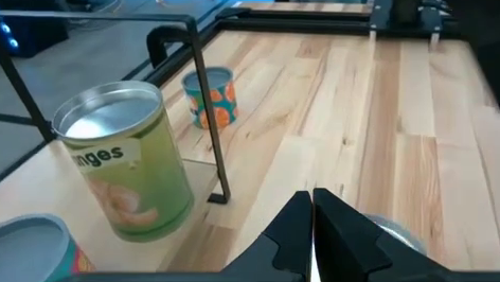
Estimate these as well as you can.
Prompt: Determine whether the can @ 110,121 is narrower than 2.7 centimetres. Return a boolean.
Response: false

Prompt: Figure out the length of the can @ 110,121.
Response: approx. 11.5 centimetres

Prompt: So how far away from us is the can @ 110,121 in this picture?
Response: approx. 20.8 centimetres

